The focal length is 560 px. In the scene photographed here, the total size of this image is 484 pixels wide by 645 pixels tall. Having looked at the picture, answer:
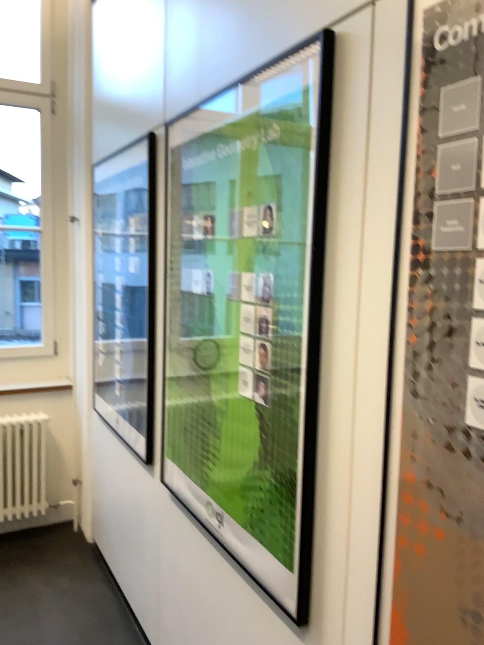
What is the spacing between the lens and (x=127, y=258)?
2.37 m

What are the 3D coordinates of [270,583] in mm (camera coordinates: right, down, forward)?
(71, 643, 1388)

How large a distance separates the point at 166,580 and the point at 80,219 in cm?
170

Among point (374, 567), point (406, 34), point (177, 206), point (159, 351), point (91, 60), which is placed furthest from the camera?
point (91, 60)

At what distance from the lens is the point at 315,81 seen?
116cm

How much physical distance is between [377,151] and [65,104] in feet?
9.11

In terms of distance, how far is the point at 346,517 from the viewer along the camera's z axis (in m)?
1.15

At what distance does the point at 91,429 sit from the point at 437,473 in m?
2.46

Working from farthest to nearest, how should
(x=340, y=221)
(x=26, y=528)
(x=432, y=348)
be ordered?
(x=26, y=528) → (x=340, y=221) → (x=432, y=348)

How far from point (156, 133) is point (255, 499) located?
133cm

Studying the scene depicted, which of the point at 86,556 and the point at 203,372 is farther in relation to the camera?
the point at 86,556

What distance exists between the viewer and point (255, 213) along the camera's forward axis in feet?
4.57

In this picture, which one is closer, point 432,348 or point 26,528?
point 432,348

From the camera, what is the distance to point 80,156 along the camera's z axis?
2.83 m

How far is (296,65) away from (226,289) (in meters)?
0.59

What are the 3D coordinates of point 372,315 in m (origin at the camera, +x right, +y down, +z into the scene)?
(0.25, -0.01, 1.06)

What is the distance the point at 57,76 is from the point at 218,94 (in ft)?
7.14

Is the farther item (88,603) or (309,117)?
(88,603)

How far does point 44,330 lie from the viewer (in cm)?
357

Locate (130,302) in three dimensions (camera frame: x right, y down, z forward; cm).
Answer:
(-47, -9, 235)

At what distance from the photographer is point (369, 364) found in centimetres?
107

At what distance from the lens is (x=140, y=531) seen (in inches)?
92.5

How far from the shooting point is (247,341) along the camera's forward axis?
4.69ft
